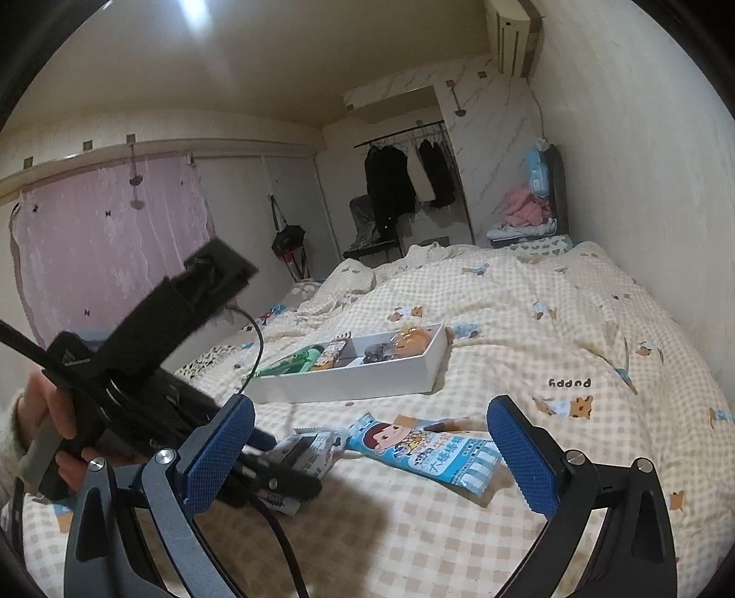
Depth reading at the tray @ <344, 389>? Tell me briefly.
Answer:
It's roughly 309 millimetres from the lens.
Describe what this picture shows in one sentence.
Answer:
A gripper's two blue-padded jaws reach over a bed with a checked, animal-print cover, where snack packets lie near a white box of items while another hand-held gripper works at the left.
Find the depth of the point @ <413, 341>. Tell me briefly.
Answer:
Close to 394 millimetres.
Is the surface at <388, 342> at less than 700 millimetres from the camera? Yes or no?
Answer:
Yes
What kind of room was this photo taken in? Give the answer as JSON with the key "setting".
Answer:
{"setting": "bedroom"}
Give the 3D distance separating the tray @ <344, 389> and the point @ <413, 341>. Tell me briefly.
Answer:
Roughly 132 millimetres.
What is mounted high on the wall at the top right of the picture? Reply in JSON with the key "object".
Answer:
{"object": "air conditioner"}
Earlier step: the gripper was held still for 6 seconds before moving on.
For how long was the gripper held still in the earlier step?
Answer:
6 seconds
